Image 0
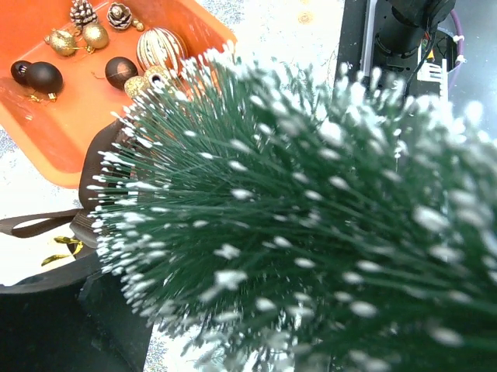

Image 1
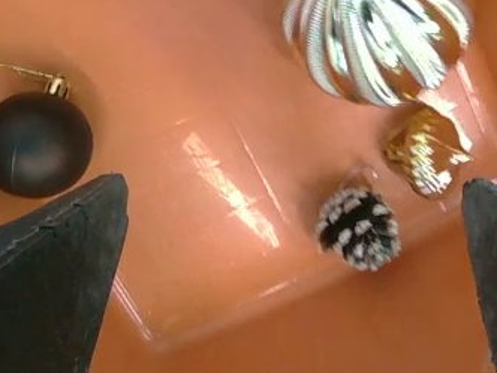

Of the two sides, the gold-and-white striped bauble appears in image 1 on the right.
